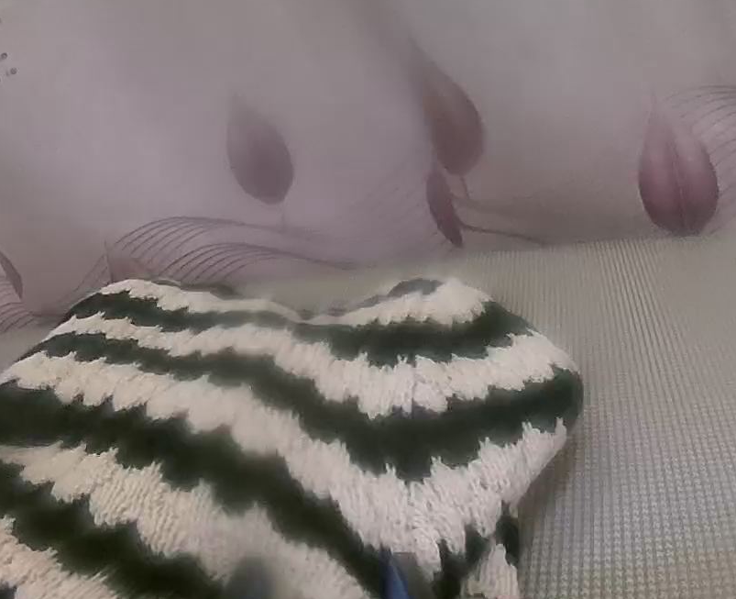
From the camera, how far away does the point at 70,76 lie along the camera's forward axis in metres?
0.499

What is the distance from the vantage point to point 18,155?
52.5cm

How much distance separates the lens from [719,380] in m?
0.264

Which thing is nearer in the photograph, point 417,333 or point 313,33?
point 417,333

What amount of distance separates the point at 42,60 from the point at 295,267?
274mm

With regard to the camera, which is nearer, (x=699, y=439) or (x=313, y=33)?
(x=699, y=439)

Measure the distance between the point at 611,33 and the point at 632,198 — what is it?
0.112m

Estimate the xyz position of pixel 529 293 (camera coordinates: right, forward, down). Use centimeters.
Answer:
(9.5, 39.8, -0.6)

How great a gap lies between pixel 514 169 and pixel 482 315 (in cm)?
25.0

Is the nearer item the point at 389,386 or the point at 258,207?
the point at 389,386

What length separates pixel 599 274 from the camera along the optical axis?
15.79 inches

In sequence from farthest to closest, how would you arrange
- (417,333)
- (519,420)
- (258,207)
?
1. (258,207)
2. (417,333)
3. (519,420)

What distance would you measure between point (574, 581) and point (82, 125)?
499mm

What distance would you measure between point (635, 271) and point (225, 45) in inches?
12.87

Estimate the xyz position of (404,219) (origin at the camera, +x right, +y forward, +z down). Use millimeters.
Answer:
(27, 501, -59)

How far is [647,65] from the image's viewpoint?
40.0 centimetres

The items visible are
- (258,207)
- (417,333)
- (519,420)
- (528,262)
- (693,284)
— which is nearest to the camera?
(519,420)

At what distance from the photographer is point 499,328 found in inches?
8.28

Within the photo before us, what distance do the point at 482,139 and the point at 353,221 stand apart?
0.410 feet

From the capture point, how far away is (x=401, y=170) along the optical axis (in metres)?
0.487

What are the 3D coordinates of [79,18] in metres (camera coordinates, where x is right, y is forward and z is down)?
(-0.223, 0.483, -0.234)

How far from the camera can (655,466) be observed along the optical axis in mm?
223

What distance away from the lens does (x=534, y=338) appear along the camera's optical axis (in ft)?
0.682
